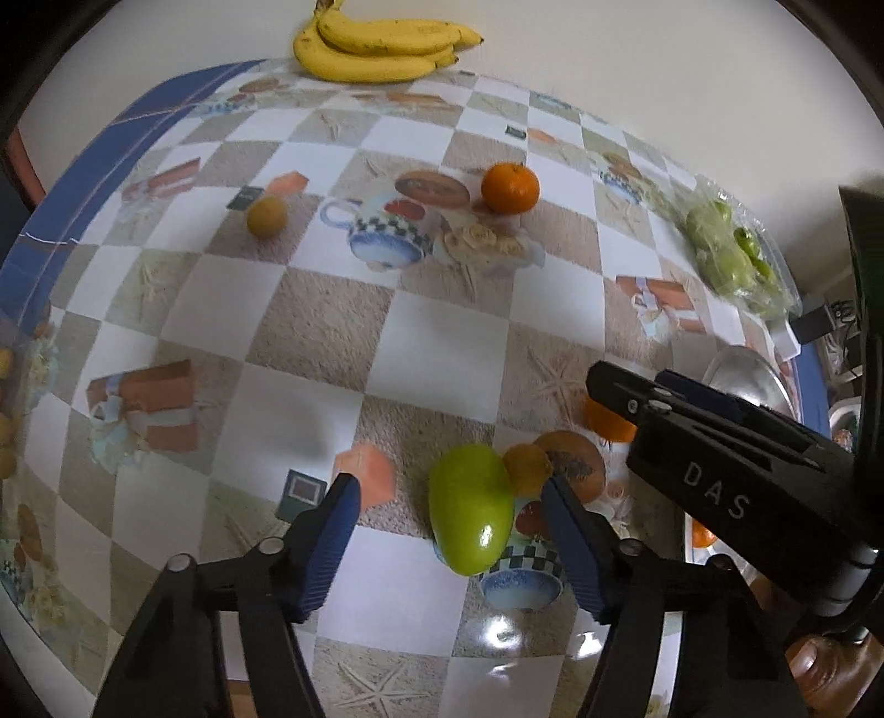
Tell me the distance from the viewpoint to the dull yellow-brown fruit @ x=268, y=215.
Around 15.9 centimetres
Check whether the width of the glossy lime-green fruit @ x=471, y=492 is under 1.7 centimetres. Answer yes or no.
No
